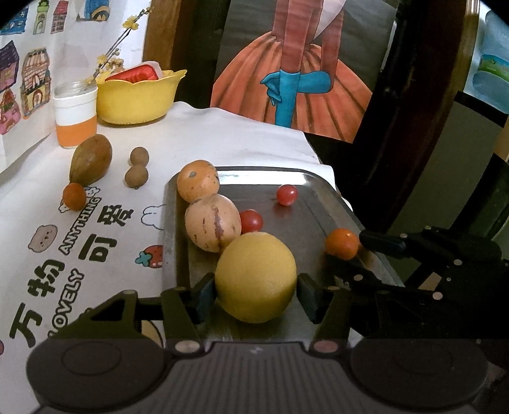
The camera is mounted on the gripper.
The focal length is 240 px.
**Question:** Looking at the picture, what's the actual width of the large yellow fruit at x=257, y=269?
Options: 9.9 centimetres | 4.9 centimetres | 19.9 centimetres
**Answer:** 4.9 centimetres

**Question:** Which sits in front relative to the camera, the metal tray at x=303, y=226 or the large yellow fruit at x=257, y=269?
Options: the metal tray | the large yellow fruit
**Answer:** the large yellow fruit

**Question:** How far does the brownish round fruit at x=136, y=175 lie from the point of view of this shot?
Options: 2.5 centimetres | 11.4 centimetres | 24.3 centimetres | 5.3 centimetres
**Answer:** 24.3 centimetres

